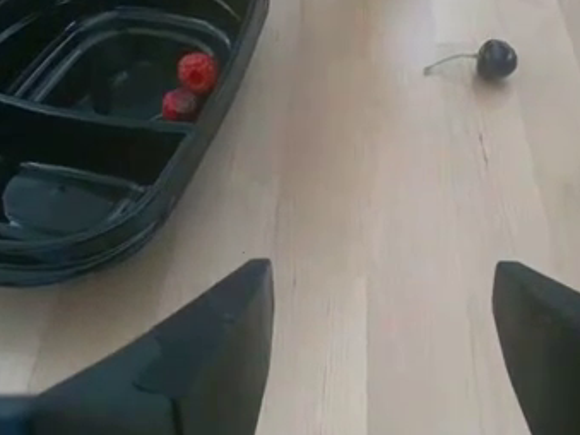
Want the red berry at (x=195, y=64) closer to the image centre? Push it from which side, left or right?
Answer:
left
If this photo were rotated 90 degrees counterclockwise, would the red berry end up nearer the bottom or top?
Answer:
bottom
